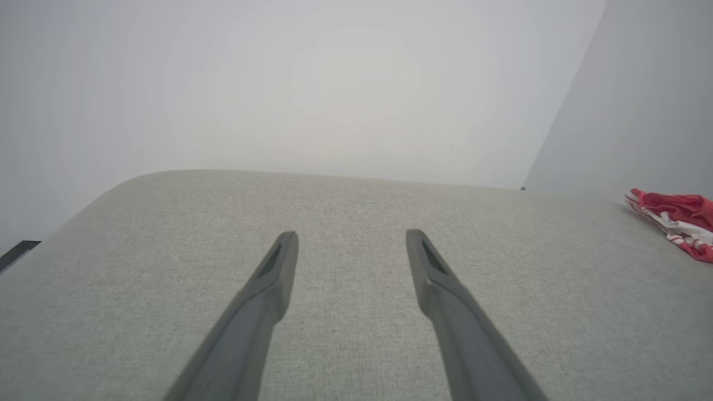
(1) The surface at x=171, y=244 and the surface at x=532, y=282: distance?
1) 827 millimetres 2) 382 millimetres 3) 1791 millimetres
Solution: 2)
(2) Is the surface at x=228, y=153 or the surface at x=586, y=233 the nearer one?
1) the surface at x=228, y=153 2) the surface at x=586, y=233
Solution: 2)
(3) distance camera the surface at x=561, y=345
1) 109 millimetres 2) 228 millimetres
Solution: 2)
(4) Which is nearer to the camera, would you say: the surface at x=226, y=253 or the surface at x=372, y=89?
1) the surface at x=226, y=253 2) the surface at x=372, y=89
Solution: 1)
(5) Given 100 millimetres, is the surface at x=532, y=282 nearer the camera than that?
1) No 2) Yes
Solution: 1)
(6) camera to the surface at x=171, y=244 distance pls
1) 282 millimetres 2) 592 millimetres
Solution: 1)
